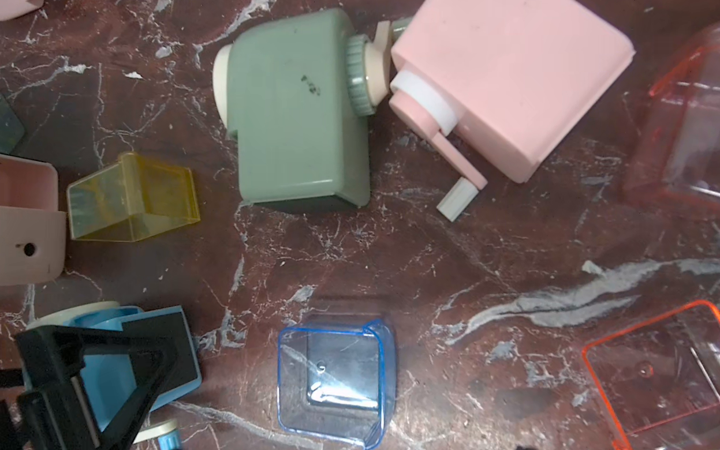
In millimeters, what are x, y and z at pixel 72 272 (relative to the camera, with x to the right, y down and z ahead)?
(-207, 32, 273)

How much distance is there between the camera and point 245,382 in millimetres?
233

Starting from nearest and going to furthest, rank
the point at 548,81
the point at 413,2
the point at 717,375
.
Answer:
the point at 548,81, the point at 717,375, the point at 413,2

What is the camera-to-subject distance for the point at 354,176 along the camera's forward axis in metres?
0.185

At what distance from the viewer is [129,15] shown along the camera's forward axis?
0.894 feet

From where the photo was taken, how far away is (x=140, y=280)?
10.13 inches

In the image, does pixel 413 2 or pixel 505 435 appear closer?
pixel 505 435

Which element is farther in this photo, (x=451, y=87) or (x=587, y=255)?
(x=587, y=255)

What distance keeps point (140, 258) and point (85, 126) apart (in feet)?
0.331

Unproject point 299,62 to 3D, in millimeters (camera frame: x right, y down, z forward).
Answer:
(-27, -66, 173)

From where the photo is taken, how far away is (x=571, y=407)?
0.188 metres

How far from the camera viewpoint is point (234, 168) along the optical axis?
24.4 centimetres

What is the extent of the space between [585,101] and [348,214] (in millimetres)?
123

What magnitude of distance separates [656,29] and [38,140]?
0.393 m

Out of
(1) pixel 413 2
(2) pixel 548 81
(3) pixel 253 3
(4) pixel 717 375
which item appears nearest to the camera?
(2) pixel 548 81

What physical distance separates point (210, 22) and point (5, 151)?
0.190 meters

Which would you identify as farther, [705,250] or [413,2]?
[413,2]

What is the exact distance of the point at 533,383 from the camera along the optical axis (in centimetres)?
19.3

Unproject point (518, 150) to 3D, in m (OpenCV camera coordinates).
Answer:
(0.060, -0.026, 0.151)

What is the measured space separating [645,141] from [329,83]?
0.139 metres

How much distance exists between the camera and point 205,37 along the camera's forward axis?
25.5cm

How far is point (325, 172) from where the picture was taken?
16.7cm

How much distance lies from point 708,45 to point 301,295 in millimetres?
202
